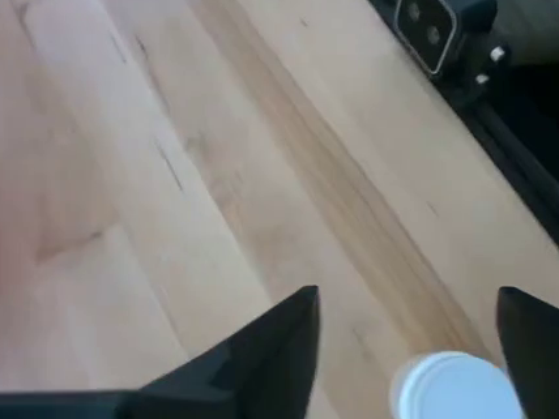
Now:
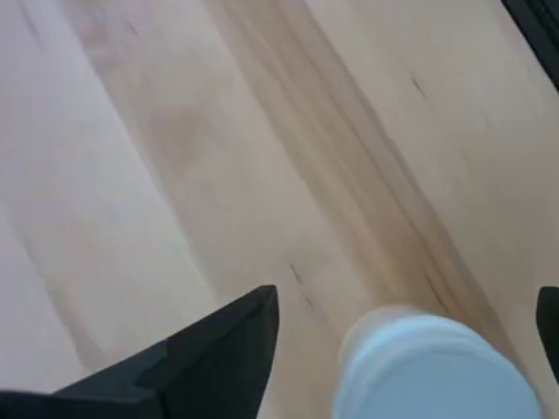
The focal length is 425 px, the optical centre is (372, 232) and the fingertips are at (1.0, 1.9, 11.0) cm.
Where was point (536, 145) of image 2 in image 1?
[514, 242]
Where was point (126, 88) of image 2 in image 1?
[237, 214]
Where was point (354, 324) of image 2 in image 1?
[398, 368]
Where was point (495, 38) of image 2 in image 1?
[476, 167]
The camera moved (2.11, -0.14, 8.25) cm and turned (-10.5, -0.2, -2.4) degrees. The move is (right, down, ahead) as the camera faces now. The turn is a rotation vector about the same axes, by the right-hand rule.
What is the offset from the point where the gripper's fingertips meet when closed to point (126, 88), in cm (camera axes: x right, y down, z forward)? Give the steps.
In image 1: (237, 214)
Lens distortion: small
Without the rotation = (237, 214) rotated by (10.5, 0.2, 2.4) degrees = (238, 129)
Parallax in x = 238 - 126 = 112 px
Pixels from centre = 238 - 372 = -134 px
Depth = (focal length * move right - pixels from centre * move ahead) / parallax = (425 * 2.11 - (-134) * 8.25) / 112 = (896.75 - (-1105.5)) / 112 = 2002.25 / 112 = 17.9 cm
Right of the camera ≈ -10.5 cm
Down from the camera ≈ -6.2 cm
From the fingertips = (right, down, depth) - fingertips = (-10.5, -6.2, 17.9) - (1.0, 1.9, 11.0) = (-11.5, -8.1, 6.9) cm
Would closing now pinch that exact spot? no
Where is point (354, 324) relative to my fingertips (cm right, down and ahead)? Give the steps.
In image 1: (398, 368)
Lens distortion: small
Without the rotation = (398, 368) rotated by (10.5, 0.2, 2.4) degrees = (395, 287)
Parallax in x = 395 - 354 = 41 px
Pixels from centre = 395 - 372 = 23 px
Depth = (focal length * move right - pixels from centre * move ahead) / parallax = (425 * 2.11 - 23 * 8.25) / 41 = (896.75 - 189.75) / 41 = 707 / 41 = 17.2 cm
Right of the camera = (x - centre x) * depth / focal length = (354 - 372) * 17.2 / 425 = -0.7 cm
Down from the camera = (y - centre y) * depth / focal length = (324 - 232) * 17.2 / 425 = 3.7 cm
From the fingertips = (right, down, depth) - fingertips = (-0.7, 3.7, 17.2) - (1.0, 1.9, 11.0) = (-1.7, 1.8, 6.2) cm
Would closing now pinch that exact spot? no
